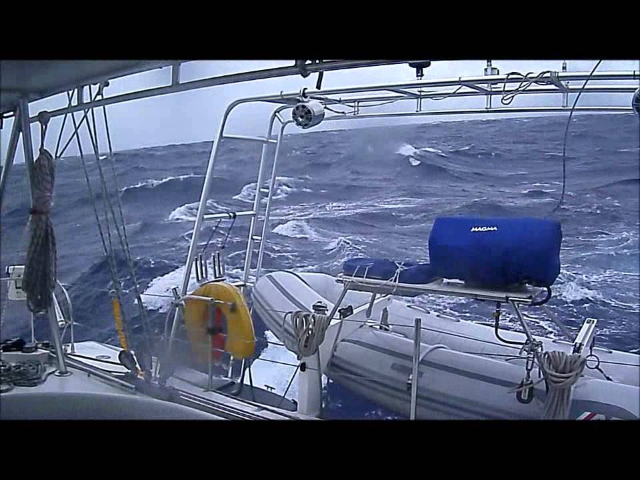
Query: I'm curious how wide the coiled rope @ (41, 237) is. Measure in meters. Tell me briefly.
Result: About 0.11 meters across.
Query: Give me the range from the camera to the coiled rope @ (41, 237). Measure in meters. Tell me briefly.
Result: 3.95 meters.
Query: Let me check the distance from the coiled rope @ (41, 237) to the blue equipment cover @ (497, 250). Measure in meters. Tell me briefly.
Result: About 1.91 meters.
